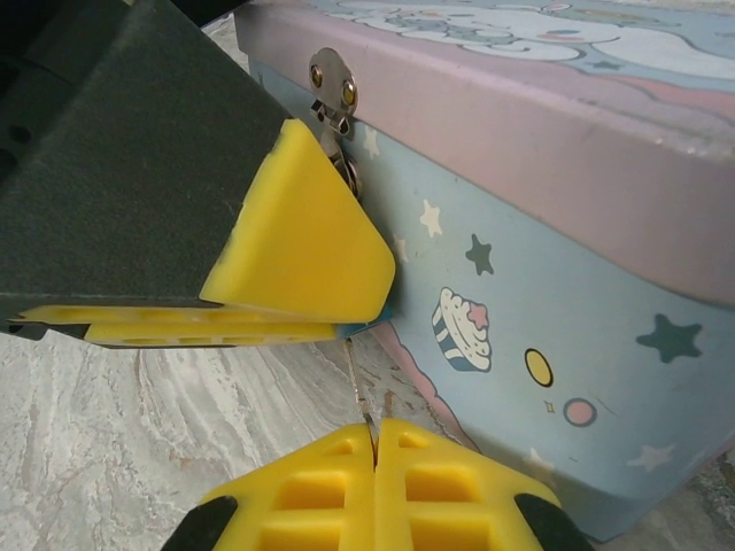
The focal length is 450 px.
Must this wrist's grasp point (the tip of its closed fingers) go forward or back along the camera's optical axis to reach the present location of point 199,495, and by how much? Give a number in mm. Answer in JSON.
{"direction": "forward", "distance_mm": 76}

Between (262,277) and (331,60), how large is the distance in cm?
4.5

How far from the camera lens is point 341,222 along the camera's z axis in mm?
80

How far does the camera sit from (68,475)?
0.192m

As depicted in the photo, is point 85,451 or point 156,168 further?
point 85,451

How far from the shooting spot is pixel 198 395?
19.8 cm

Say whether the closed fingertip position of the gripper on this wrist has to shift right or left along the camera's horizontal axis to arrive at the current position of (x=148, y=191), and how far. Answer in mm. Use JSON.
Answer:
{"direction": "left", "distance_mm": 31}

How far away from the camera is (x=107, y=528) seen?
17.1cm

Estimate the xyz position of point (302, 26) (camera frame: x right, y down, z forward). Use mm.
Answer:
(-14, -51, 91)

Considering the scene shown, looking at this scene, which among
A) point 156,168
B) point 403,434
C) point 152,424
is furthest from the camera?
point 152,424

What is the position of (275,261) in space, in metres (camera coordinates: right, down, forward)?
(-0.015, -0.002, 0.071)

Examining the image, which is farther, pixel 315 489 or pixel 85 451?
pixel 85 451

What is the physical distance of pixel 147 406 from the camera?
202mm

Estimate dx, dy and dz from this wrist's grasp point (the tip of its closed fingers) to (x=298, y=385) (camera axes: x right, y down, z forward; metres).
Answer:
(-0.031, 0.010, 0.093)

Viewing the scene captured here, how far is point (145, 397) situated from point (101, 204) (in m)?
0.177

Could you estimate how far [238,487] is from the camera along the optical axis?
67 mm

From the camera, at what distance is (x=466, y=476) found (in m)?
0.070

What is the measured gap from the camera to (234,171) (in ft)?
0.215

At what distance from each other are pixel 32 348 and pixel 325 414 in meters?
0.191

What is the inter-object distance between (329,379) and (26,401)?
0.543ft

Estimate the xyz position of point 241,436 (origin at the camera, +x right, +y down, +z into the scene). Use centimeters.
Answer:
(-5.2, 6.5, 18.0)

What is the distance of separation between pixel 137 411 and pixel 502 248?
19.7 centimetres

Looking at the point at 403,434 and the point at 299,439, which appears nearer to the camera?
the point at 403,434

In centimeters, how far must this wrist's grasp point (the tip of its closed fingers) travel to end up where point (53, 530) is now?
16.7

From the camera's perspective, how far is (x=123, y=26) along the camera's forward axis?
0.188ft

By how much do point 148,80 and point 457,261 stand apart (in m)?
0.052

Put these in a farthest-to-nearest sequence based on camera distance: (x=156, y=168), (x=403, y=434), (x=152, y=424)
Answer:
(x=152, y=424) > (x=403, y=434) > (x=156, y=168)
